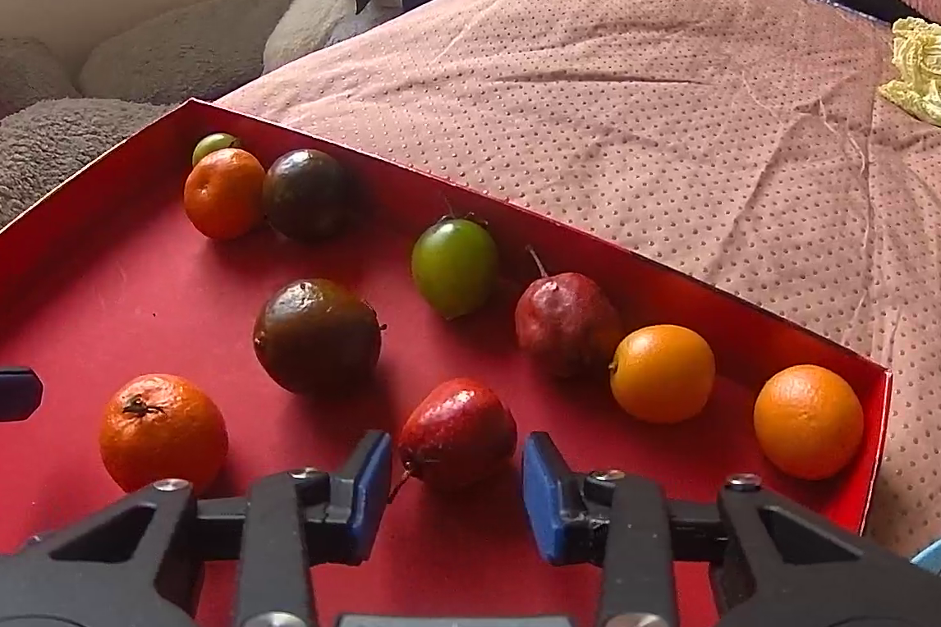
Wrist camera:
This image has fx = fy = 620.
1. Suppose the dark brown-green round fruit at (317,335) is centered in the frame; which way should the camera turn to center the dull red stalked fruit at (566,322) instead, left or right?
Right.
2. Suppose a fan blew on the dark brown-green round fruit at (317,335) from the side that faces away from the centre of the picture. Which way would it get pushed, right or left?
Right.
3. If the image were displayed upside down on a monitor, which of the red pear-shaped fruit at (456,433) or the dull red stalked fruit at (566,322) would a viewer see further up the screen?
The red pear-shaped fruit.
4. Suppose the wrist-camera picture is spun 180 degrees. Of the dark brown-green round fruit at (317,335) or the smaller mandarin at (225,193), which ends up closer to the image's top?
The dark brown-green round fruit.
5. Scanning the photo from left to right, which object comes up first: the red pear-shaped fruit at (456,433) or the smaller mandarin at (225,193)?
The smaller mandarin.
